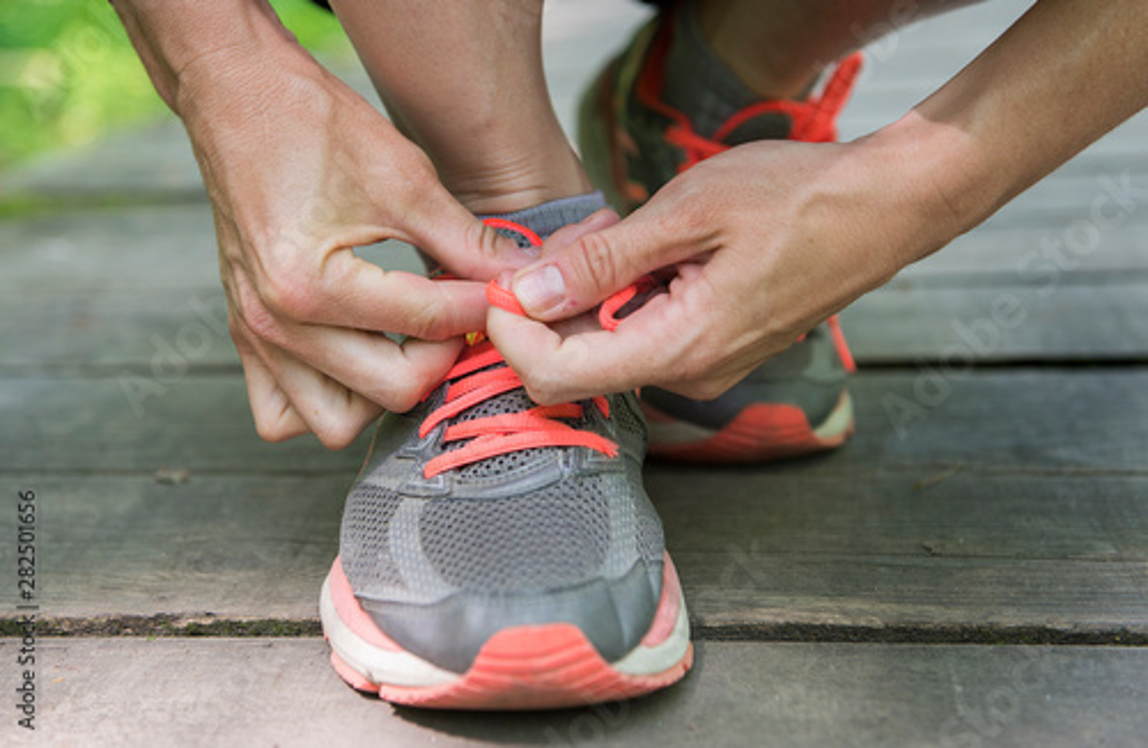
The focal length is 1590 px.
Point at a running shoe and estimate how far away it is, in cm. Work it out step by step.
Position in the image: (503, 551)
Edges: (499, 221), (540, 707)
Span in pixels = √((540 − 499)² + (707 − 221)²) = 488 px
Physical span ≈ 14.5 cm
Distance = focal length × physical span / span in pixels = 1590 × 14.5 / 488 = 47.2 cm
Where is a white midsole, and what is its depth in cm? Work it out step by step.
Position in the image: (435, 678)
Edges: (329, 641), (683, 655)
Span in pixels = √((683 − 329)² + (655 − 641)²) = 354 px
Physical span ≈ 10.1 cm
Distance = focal length × physical span / span in pixels = 1590 × 10.1 / 354 = 45.4 cm
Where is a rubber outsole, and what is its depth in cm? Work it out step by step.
Position in the image: (510, 659)
Edges: (331, 659), (689, 659)
Span in pixels = 689 − 331 = 358 px
Physical span ≈ 9.8 cm
Distance = focal length × physical span / span in pixels = 1590 × 9.8 / 358 = 43.5 cm
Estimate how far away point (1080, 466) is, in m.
0.59
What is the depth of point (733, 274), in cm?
47.5
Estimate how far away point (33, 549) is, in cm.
55.9
